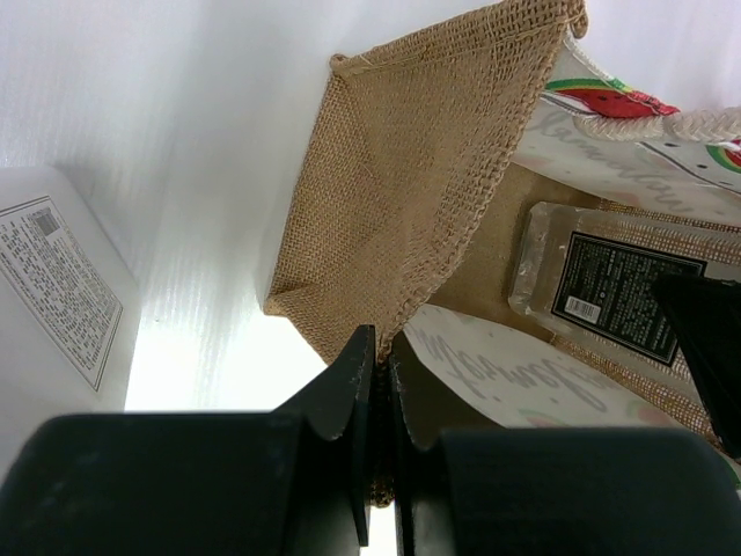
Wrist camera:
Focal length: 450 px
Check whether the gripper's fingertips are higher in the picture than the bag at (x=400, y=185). Nope.
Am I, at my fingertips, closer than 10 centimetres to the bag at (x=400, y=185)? Yep.
